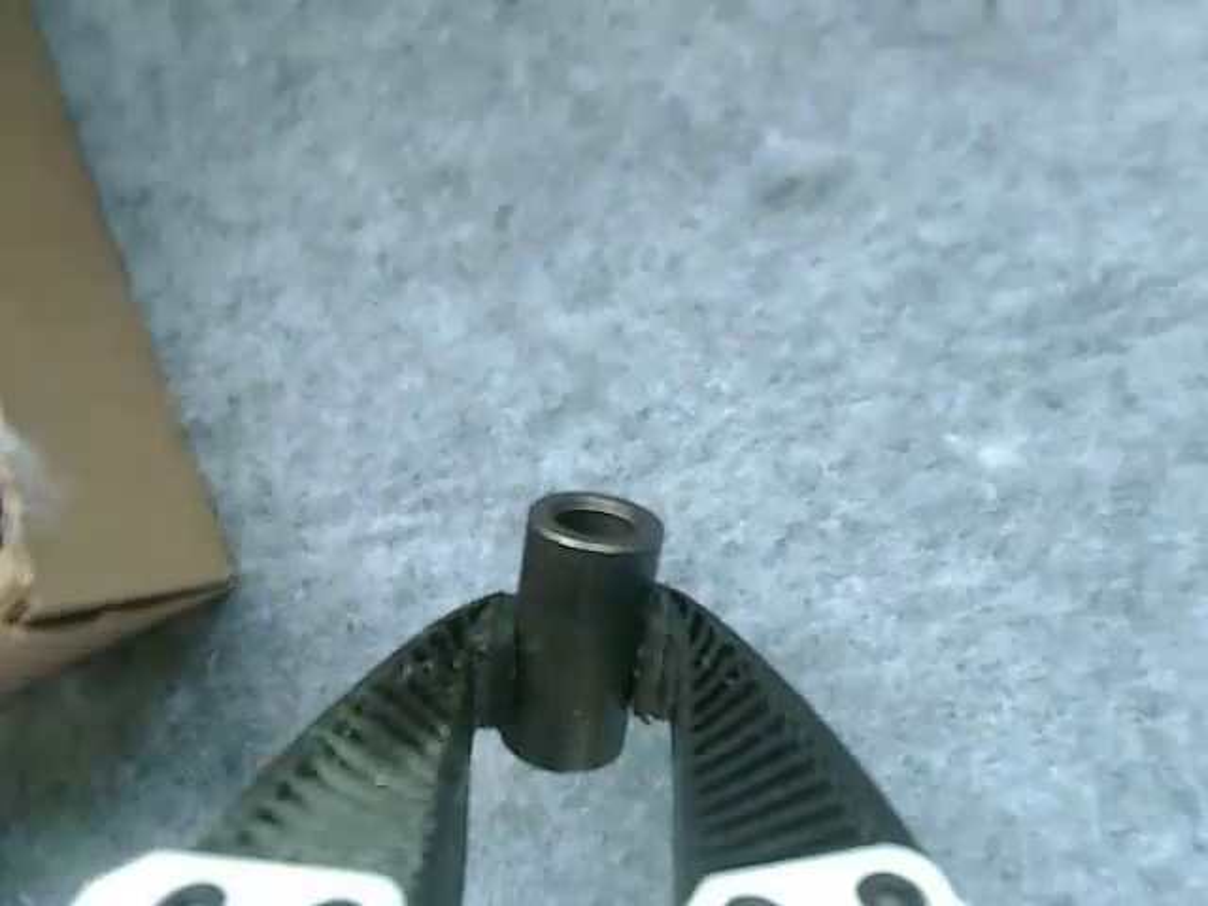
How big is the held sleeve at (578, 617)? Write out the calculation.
True size ≈ 3.8 cm
Endpoints: (546, 769), (605, 494)
Size in the image = √((605 - 546)² + (769 - 494)²) = 281 px
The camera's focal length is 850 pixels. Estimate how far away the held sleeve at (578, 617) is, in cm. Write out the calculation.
Depth = focal length · true size / size in the image = 850 · 3.8 / 281 = 11.5 cm
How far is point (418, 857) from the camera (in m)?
0.077
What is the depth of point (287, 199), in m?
0.166
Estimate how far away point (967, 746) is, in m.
0.141
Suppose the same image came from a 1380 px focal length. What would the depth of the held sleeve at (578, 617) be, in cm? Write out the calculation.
Depth = focal length · true size / size in the image = 1380 · 3.8 / 281 = 18.7 cm
